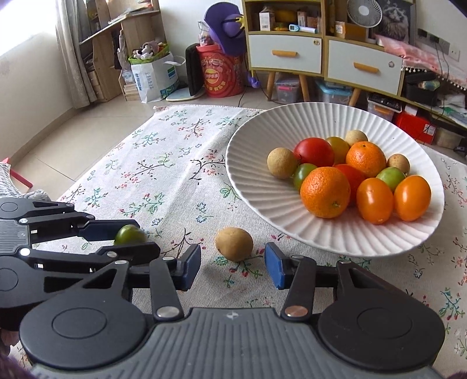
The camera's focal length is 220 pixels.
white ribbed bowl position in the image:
<259, 198>
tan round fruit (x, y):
<234, 244>
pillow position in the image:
no pillow in view
